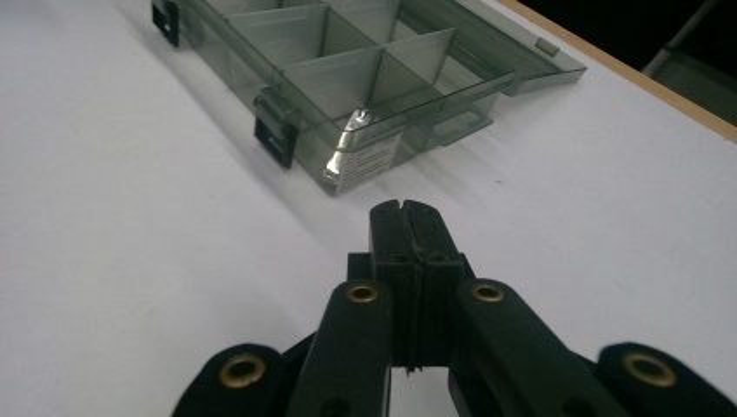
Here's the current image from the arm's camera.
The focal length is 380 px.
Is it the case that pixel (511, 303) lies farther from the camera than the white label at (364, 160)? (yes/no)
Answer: No.
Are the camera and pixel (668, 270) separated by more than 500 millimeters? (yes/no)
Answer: No.
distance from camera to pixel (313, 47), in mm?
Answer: About 233 millimeters.
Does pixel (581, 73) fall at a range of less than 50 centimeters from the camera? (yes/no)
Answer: Yes.
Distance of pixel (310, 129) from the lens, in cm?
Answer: About 16.4 centimeters.
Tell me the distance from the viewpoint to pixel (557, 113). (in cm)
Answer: About 27.8 centimeters.
